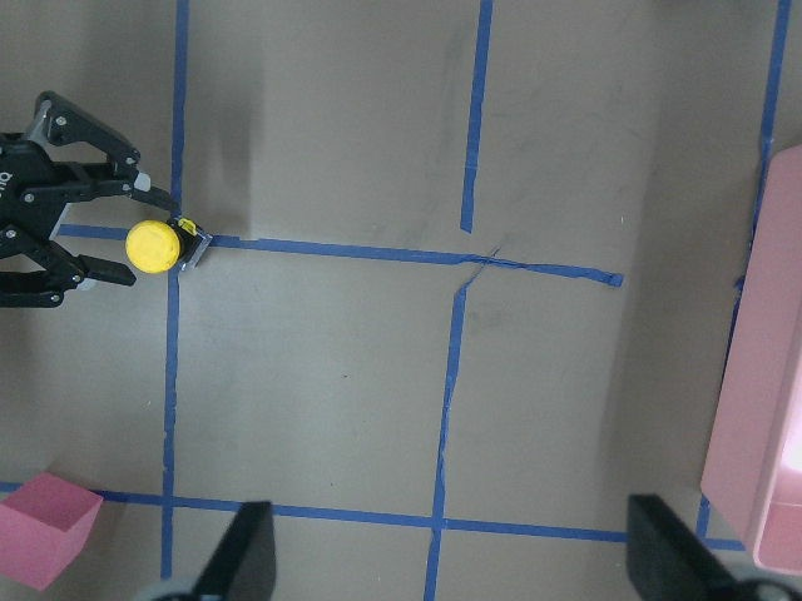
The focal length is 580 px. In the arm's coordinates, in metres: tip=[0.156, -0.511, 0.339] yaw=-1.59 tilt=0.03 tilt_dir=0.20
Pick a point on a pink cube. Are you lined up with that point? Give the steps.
Pink cube: pixel (48, 516)
Going straight down, the gripper lands at: (423, 339)
Gap right in the image ≈ -0.309 m
Gap up in the image ≈ -0.132 m
Image right, in the arm's axes = (cos(yaw), sin(yaw)) = (cos(-1.59), sin(-1.59)) = (-0.019, -1.000)
Image up, in the arm's axes = (-sin(yaw), cos(yaw)) = (1.000, -0.019)
Move = gap right × image right + gap up × image up = -0.309 × (-0.019, -1.000) + (-0.132) × (1.000, -0.019) = (-0.126, 0.312) m
Target = tip + move = (0.156, -0.511) + (-0.126, 0.312) = (0.030, -0.199) m
Length of the move = √((-0.126)² + 0.312²) = 0.336 m
Lined up (within 0.02 m)? 0.336 ≥ 0.02, so no
